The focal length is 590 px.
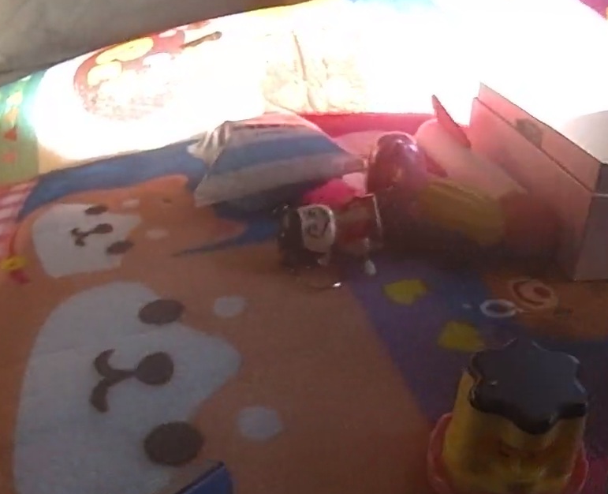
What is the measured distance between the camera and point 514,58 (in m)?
0.55

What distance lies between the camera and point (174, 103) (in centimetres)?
49.6

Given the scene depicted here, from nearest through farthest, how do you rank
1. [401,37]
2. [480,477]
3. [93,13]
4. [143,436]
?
[480,477] < [143,436] < [401,37] < [93,13]

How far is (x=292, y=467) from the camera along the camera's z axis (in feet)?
0.62

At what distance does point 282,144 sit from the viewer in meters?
0.36

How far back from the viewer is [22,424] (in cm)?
21.0

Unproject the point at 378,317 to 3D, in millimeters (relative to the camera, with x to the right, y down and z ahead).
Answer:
(34, 32, 267)

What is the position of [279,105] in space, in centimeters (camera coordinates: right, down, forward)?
(-2.4, -12.3, 50.7)

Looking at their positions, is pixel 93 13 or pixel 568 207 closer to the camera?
pixel 568 207

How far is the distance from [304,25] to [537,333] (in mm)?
381

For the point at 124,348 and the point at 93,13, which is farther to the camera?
the point at 93,13

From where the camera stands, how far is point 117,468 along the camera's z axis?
19.1 cm

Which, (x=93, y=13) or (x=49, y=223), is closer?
(x=49, y=223)

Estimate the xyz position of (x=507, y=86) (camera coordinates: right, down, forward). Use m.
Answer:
(0.192, -0.162, 0.540)

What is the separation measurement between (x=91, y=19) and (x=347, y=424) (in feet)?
4.75

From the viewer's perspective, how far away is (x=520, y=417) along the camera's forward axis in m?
0.15

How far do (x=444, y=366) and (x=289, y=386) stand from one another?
0.212 feet

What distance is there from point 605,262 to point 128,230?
28.0cm

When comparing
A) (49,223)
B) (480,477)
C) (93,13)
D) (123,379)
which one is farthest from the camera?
(93,13)

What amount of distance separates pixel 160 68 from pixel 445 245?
1.056ft

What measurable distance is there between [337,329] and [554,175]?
0.508ft

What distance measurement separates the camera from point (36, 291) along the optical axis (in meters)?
0.30

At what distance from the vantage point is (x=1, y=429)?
0.681 ft
